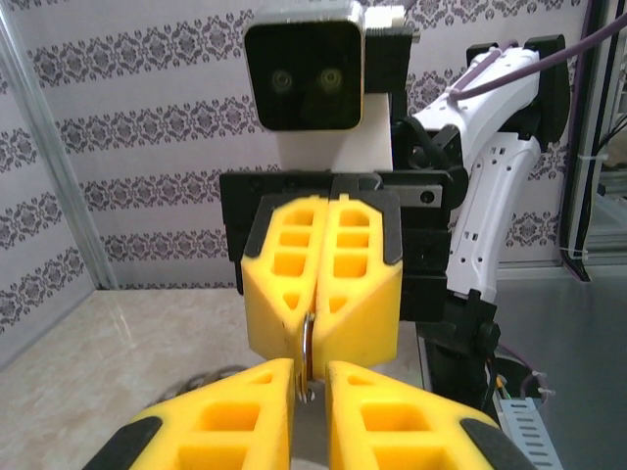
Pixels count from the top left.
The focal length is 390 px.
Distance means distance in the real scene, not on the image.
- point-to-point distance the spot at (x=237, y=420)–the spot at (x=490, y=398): 19.1 inches
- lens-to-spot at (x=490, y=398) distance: 18.3 inches
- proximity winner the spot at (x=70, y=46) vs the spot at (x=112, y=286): The spot at (x=70, y=46)
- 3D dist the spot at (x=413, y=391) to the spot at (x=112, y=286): 40.0 inches
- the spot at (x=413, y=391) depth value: 2.9 inches
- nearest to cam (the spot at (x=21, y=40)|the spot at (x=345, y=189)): The spot at (x=345, y=189)
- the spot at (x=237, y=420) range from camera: 2.9 inches
